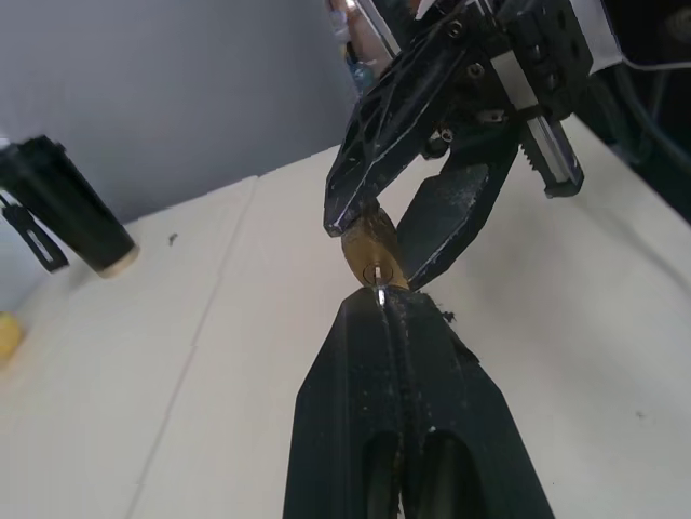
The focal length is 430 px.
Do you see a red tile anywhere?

No.

What's the 3D distance the key seen at 379,291 to the surface at 495,195? Answer in inches. Tell me briefly.

That's roughly 2.4 inches.

